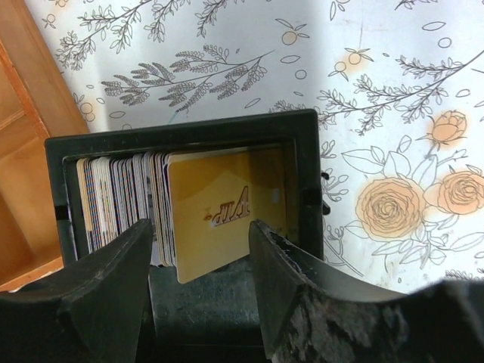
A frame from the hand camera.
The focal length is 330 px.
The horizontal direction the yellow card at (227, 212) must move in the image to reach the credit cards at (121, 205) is left.
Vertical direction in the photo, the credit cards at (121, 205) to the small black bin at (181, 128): up.
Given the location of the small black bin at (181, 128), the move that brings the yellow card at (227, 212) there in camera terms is 0.8 inches to the left, 1.4 inches up and 0.8 inches back.
